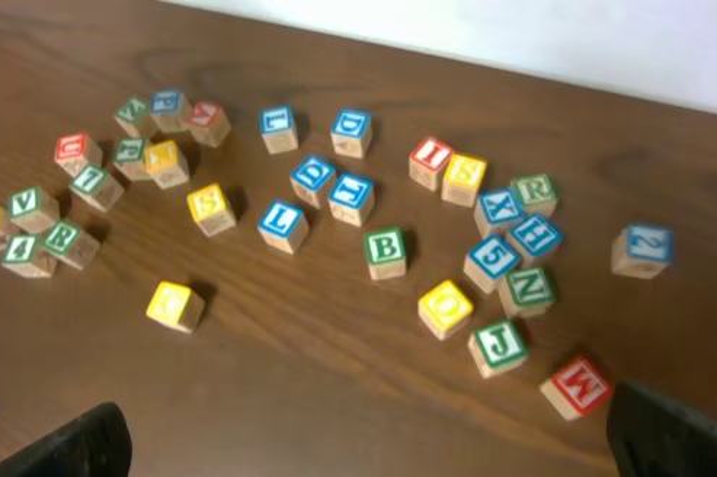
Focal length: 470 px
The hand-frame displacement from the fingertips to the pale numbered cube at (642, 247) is 21.7 centimeters right, 6.9 centimeters down and 25.8 centimeters forward.
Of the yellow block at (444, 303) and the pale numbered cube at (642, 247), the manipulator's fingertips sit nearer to the yellow block.
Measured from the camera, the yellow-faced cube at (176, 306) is 38.2 centimeters away.
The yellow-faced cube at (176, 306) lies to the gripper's left.
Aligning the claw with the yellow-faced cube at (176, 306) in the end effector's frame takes 14.6 centimeters left and 12.2 centimeters down.
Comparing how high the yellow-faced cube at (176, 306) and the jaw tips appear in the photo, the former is higher.
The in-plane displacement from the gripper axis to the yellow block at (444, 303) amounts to 6.6 centimeters right and 10.7 centimeters down.
